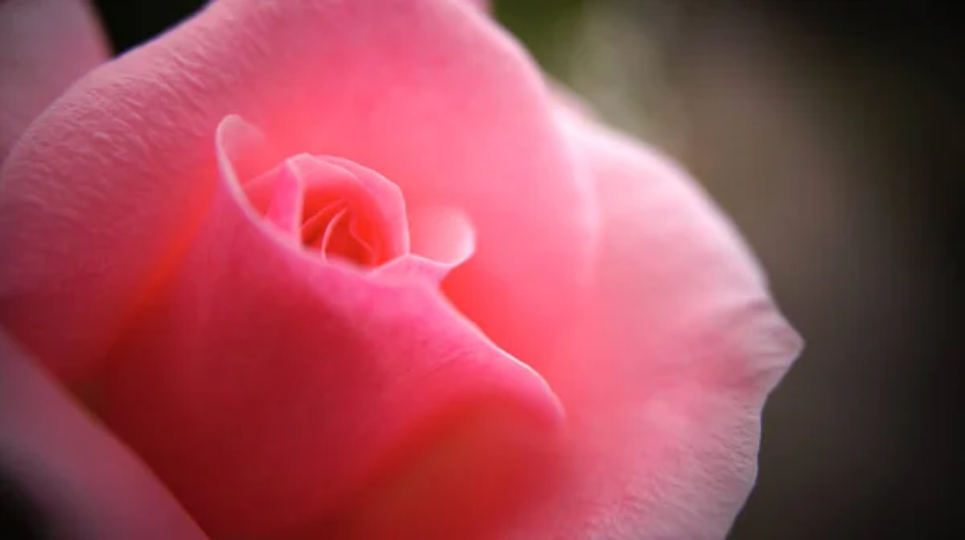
Looking through the camera, the inner petal spiral is about one hundred eleven millimetres away.
The distance from the camera to pixel <497, 229> is one hundred twenty-four millimetres.
Pixel <176, 389> has a depth from the camera of one hundred twelve millimetres.
Pixel <661, 394> sits one hundred twenty-four millimetres from the camera.
The actual distance between pixel <661, 394> and the inner petal spiral at <333, 209> is close to thirty-seven millimetres.
The range from the camera to pixel <264, 20> is one hundred twelve millimetres.
